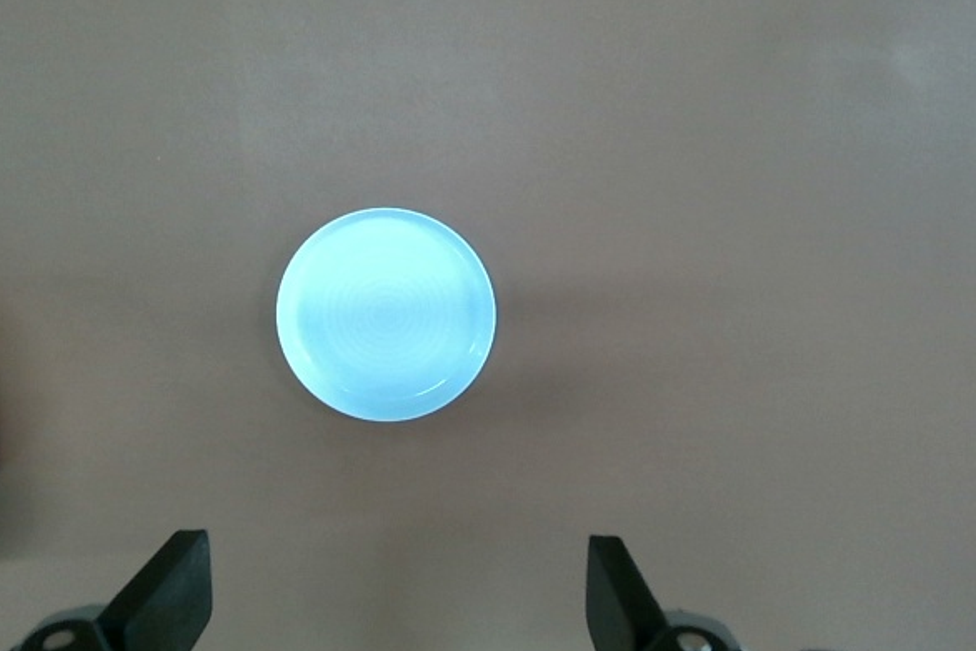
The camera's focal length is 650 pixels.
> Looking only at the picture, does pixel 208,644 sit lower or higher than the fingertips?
Lower.
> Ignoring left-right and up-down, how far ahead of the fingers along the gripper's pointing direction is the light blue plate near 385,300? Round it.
About 16 inches.
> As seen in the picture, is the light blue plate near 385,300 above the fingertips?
Yes.
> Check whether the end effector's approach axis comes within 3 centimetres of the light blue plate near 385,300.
No.
